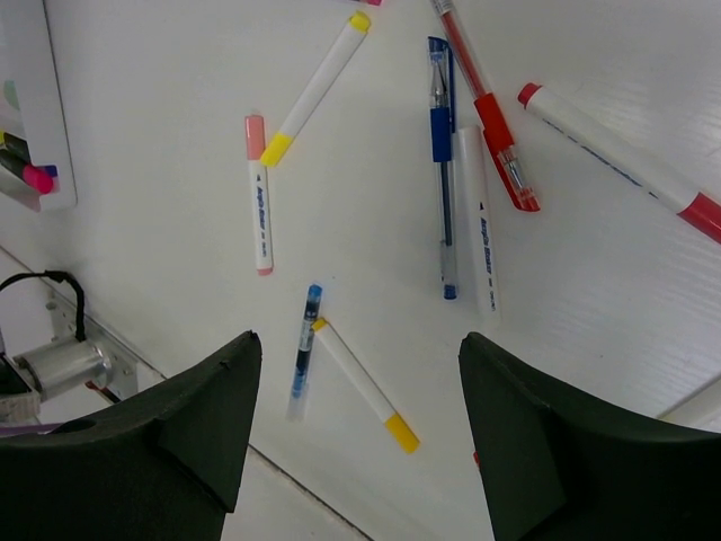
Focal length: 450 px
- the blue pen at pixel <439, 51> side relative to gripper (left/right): Right.
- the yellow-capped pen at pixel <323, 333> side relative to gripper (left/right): Left.
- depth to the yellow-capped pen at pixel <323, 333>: 34.3 cm.
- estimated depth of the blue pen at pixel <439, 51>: 23.4 cm.
